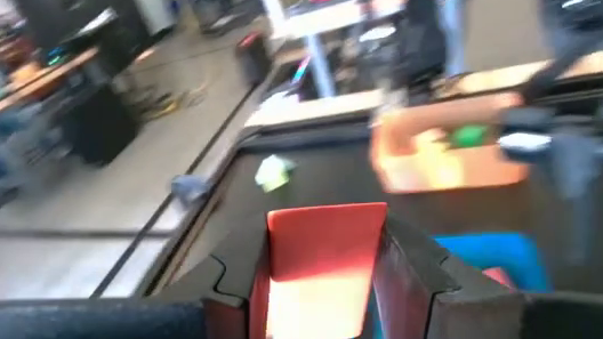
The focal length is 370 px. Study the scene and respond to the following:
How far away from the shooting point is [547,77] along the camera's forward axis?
1.845ft

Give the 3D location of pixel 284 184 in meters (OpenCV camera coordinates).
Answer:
(-0.029, 0.025, 0.634)

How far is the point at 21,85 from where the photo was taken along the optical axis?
120.18 inches

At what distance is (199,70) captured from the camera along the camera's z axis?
4.480 metres

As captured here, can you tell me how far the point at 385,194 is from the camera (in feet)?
1.767

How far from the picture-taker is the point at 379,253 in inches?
3.66

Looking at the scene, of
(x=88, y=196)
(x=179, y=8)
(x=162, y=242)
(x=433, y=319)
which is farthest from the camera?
(x=179, y=8)

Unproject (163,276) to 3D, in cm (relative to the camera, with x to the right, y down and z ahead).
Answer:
(-20.3, 15.8, 53.5)

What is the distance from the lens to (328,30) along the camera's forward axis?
167.3 centimetres

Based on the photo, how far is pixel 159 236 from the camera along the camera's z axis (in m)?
2.156

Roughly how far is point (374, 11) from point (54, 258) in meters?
2.407

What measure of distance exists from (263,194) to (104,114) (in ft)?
10.505

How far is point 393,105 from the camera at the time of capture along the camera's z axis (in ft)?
2.284

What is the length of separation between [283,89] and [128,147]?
2.216 meters

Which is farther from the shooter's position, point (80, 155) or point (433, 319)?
point (80, 155)

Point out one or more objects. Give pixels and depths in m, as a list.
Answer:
- red block [328, 264]: 0.098 m

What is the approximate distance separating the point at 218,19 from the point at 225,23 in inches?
4.18

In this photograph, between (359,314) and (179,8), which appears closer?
(359,314)
